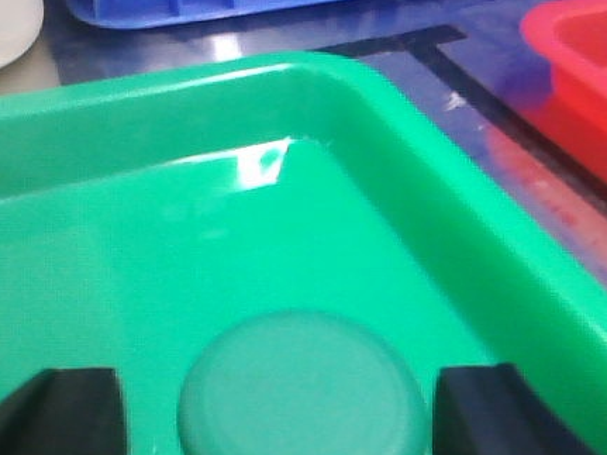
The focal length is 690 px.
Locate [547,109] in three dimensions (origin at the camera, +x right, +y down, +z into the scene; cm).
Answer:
(10.9, -5.3, 32.0)

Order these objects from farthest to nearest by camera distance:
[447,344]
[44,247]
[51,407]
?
[44,247] → [447,344] → [51,407]

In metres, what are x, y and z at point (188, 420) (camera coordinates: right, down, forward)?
(-0.018, 0.030, 0.108)

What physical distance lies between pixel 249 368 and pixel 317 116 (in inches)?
7.14

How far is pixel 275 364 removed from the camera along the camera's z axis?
115 millimetres

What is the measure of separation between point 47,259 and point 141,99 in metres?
0.071

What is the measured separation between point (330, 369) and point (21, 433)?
0.048 meters

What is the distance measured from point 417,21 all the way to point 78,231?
230 mm

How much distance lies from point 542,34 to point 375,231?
0.131 m

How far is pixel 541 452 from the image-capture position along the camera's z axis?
0.091 meters

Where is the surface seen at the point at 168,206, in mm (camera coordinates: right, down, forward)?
(-50, -8, 255)

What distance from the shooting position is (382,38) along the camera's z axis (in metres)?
0.369

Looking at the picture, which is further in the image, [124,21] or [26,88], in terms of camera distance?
[124,21]

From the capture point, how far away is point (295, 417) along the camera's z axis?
0.108 metres

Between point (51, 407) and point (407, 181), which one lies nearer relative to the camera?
point (51, 407)

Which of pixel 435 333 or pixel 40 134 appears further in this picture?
pixel 40 134

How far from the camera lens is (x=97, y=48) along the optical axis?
0.342m

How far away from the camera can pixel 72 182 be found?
10.25 inches

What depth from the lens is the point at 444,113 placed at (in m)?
0.318

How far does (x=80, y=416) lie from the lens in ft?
0.332

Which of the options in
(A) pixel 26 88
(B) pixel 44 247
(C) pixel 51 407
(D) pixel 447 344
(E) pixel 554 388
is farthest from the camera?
(A) pixel 26 88

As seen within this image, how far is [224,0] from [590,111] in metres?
0.185

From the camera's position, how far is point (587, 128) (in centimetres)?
29.2
